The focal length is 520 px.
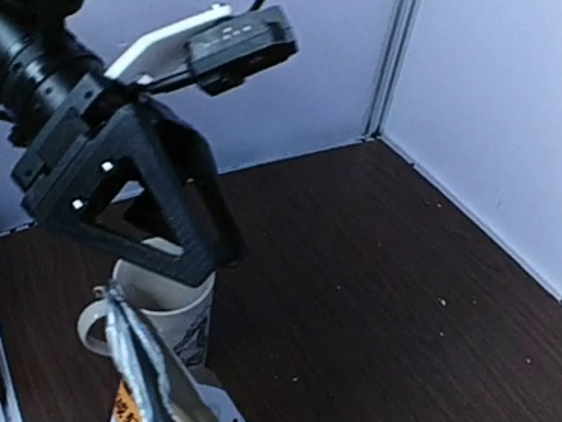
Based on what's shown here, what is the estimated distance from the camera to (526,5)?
0.657m

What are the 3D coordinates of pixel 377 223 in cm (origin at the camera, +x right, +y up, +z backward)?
(14.4, -1.9, -76.4)

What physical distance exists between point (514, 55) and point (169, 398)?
711 millimetres

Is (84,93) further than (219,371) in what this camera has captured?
No

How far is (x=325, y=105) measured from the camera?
2.992ft

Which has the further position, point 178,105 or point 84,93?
point 178,105

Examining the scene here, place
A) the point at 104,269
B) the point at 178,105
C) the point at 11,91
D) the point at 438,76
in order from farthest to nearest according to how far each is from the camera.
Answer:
the point at 438,76 > the point at 178,105 > the point at 104,269 > the point at 11,91

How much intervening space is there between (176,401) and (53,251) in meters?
0.526

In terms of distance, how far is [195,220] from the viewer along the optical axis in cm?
21.7

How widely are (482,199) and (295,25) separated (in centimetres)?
41.6

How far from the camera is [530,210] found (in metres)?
0.728

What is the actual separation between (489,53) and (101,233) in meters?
0.704

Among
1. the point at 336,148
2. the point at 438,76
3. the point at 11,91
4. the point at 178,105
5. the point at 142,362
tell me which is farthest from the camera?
the point at 336,148

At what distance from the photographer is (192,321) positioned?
17.63 inches

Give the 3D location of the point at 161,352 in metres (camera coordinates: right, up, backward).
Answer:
(-0.050, -0.057, -0.202)

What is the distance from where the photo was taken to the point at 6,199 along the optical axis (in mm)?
693

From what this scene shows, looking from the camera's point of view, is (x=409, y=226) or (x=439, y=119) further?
(x=439, y=119)

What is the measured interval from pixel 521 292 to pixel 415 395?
266 mm

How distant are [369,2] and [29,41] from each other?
69.3 cm

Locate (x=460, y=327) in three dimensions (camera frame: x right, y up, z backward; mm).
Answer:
(230, -148, -622)

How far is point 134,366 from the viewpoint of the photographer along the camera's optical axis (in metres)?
0.194

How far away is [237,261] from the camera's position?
0.288m

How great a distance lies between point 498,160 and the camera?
30.02 inches
